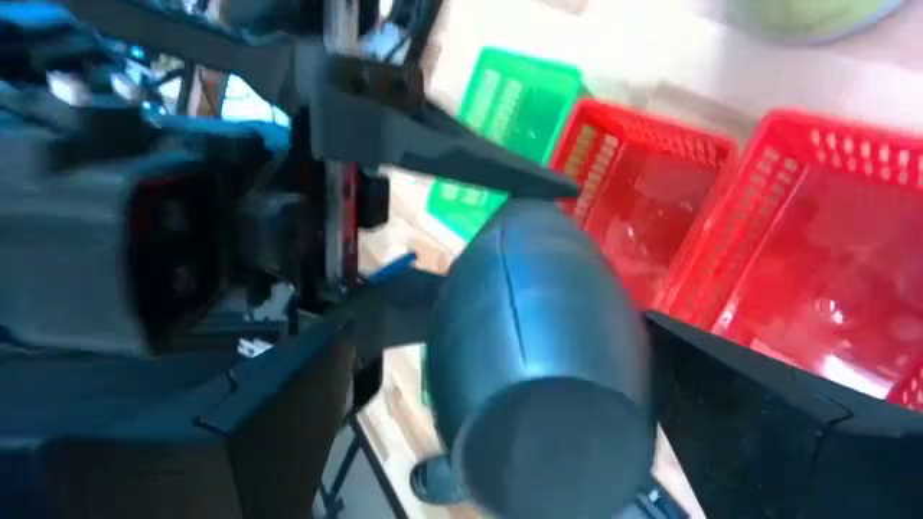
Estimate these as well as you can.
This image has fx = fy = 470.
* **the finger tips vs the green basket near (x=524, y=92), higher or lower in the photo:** lower
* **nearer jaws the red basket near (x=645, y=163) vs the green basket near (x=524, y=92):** red basket
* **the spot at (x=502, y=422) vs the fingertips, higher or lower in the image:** lower
